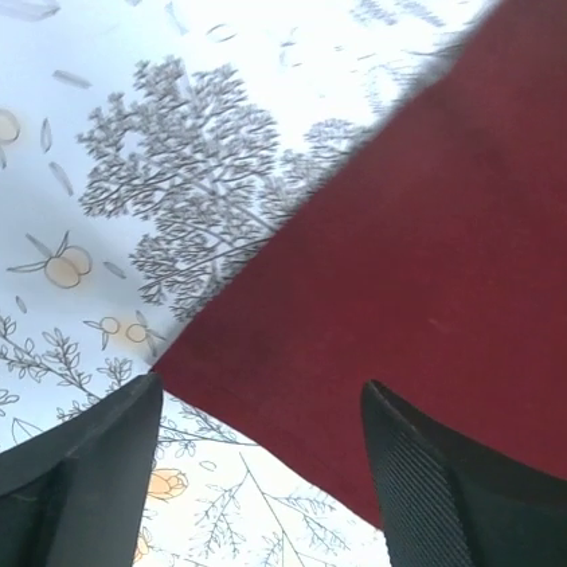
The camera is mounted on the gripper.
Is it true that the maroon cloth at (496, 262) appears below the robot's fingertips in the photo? No.
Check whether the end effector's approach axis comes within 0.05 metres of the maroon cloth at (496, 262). No.
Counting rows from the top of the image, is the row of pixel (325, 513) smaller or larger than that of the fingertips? Larger.
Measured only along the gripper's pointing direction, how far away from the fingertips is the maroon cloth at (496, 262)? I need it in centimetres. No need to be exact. Approximately 5 centimetres.
